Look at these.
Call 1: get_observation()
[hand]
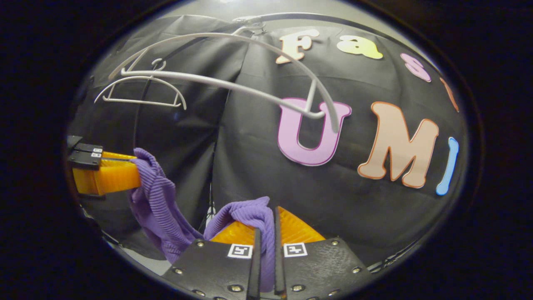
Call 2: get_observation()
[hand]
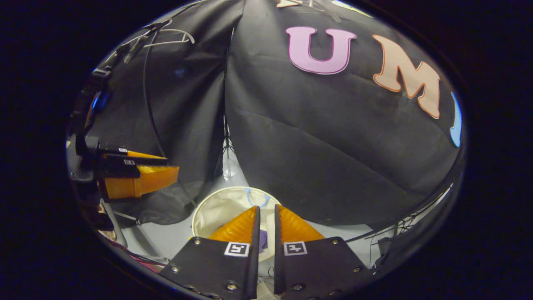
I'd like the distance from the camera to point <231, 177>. About 111.1 cm.
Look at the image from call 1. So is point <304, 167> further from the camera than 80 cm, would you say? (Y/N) N
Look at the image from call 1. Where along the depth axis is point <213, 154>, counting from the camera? I'd say 75.9 cm.
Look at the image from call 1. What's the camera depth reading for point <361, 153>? The camera is 37.7 cm from point <361, 153>.
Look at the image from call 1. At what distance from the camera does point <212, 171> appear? Looks like 76.9 cm.
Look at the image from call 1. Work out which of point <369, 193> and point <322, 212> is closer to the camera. Point <369, 193>, by the look of it.
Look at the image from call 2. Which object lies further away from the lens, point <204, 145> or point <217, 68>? I think point <204, 145>.
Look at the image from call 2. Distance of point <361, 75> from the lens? That's 30.0 cm.
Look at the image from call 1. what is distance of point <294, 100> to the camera Maybe 51.7 cm.
